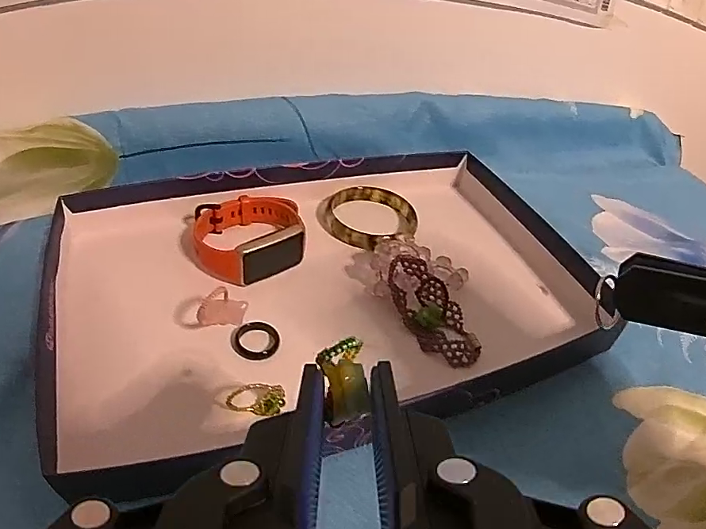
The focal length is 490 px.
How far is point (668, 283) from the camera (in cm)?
13.2
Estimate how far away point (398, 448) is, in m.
0.088
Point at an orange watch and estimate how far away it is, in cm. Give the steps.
Position in the image: (266, 256)
Endpoints: (194, 251), (303, 227)
Apparent size = √((303 − 194)² + (251 − 227)²) = 112 px
Physical size ≈ 6.3 cm
Depth = focal length × physical size ÷ apparent size = 490 × 6.3 ÷ 112 = 27.6 cm
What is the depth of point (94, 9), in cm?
28.2
